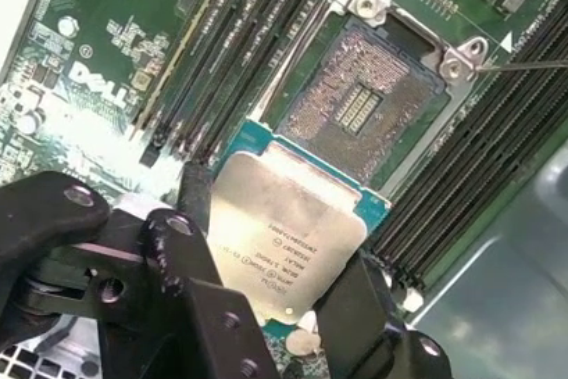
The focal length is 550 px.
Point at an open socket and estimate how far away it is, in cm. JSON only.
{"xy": [367, 86], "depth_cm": 23.8}
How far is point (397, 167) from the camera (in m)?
0.258
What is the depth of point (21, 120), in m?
0.244
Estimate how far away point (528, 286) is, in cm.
23.5
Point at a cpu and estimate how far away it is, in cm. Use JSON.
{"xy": [289, 245], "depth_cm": 14.6}
